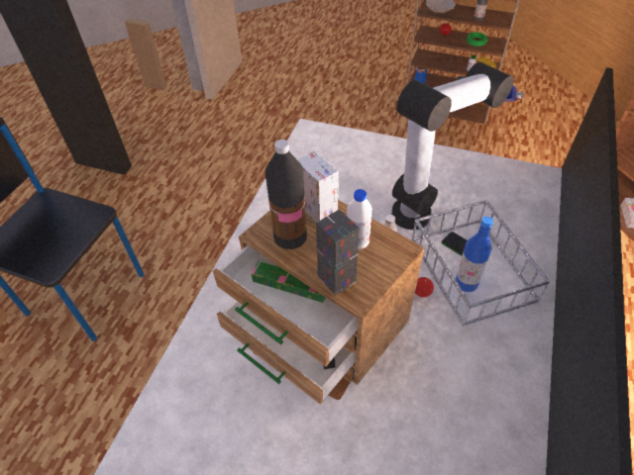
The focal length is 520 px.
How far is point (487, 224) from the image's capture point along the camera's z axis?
1.449 meters

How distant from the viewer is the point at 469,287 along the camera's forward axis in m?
1.644

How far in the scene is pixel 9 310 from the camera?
2466mm

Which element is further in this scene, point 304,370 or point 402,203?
point 402,203

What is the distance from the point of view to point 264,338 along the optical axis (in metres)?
1.458

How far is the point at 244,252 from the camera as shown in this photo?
1.376 meters

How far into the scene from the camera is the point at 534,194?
1.939m

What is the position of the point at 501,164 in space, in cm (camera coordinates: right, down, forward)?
(72.9, -28.7, 204.8)

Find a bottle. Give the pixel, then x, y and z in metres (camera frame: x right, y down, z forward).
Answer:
(475, 257), at (0.467, 0.060, 1.533)

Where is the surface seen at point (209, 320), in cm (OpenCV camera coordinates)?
(-33.5, 25.8, 161.9)

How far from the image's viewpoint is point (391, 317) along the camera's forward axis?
1.406 m

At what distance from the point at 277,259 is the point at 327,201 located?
0.197 meters

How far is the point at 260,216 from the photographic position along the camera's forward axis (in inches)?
74.78

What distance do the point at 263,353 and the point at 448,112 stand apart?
85.8cm

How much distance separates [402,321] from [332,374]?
0.285 m

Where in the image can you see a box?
(319,186)

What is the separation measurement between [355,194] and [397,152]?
952 mm

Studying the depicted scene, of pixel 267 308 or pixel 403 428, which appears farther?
pixel 403 428
